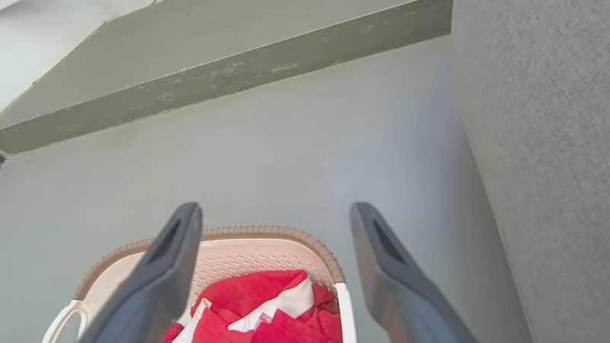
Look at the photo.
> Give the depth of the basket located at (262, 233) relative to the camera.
338 mm
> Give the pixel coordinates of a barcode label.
not found
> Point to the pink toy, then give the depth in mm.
no pink toy visible
